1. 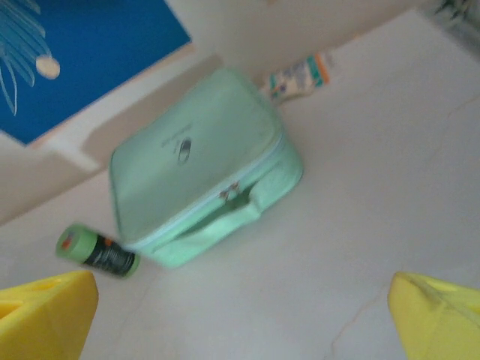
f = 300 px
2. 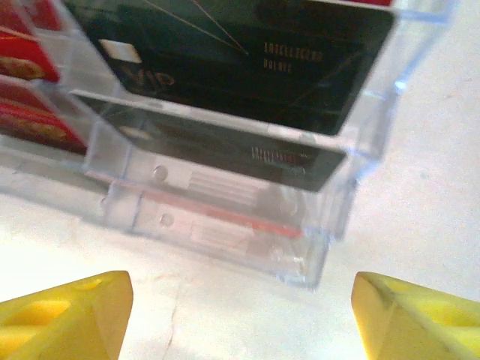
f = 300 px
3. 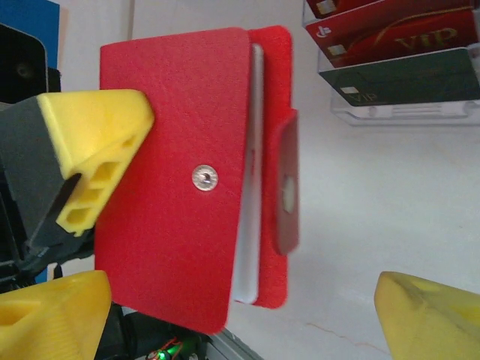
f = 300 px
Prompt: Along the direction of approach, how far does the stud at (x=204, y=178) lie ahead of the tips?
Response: approx. 2.3 centimetres

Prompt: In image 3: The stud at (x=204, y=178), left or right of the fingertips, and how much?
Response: left: 1.4 centimetres

